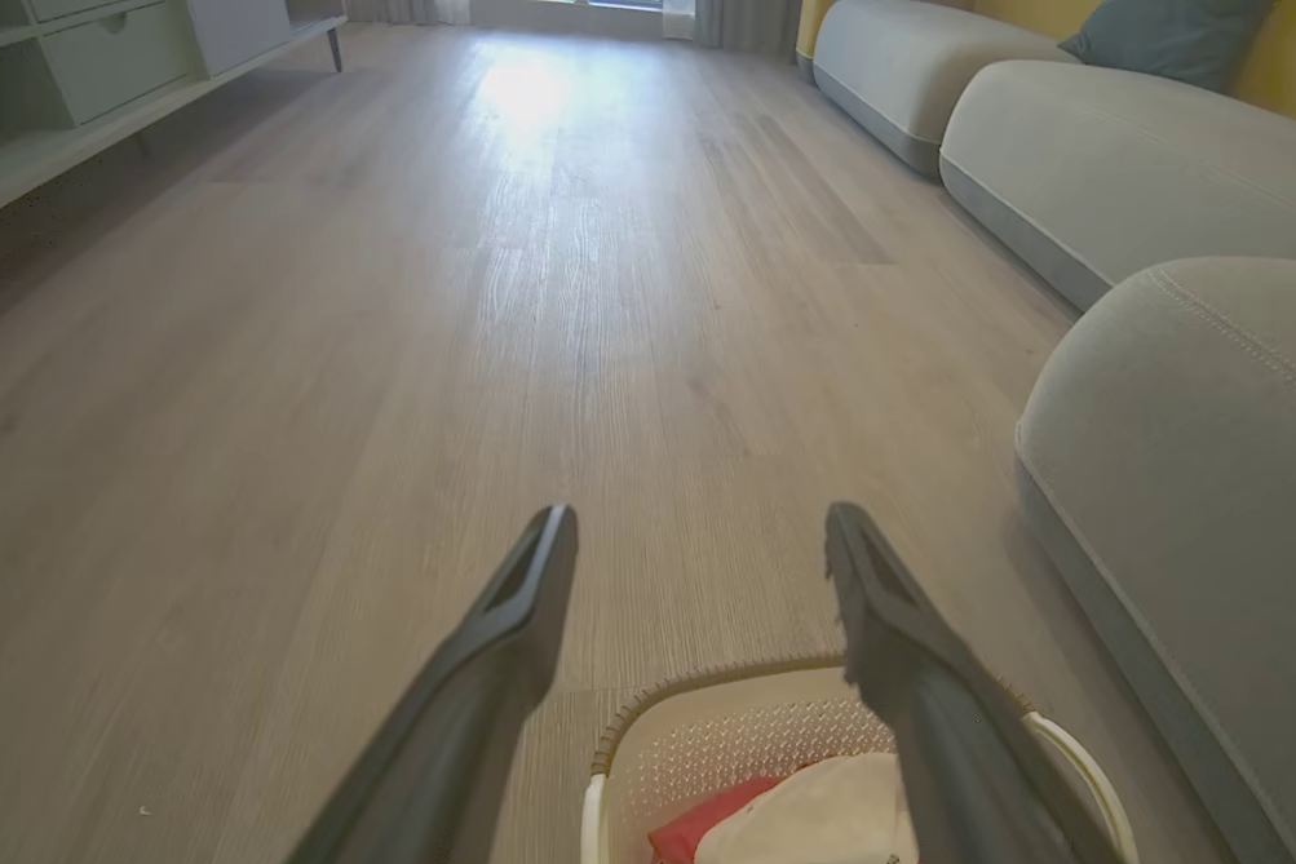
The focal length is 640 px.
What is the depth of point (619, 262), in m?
1.169
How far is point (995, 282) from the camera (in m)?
1.306
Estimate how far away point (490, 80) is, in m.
2.093
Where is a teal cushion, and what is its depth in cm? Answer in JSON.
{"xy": [1180, 40], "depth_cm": 135.9}
